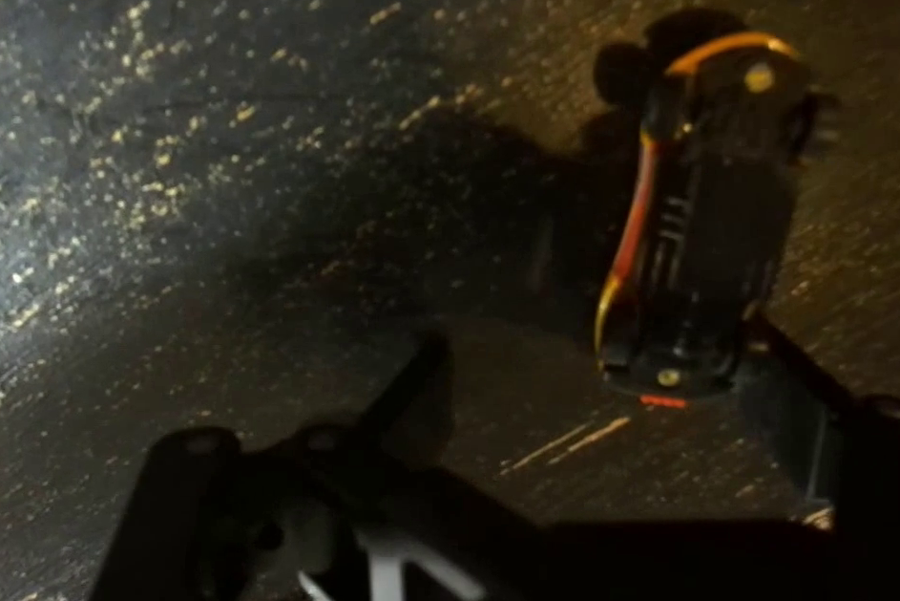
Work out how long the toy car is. 7.2 cm.
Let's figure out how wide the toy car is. 3.0 cm.
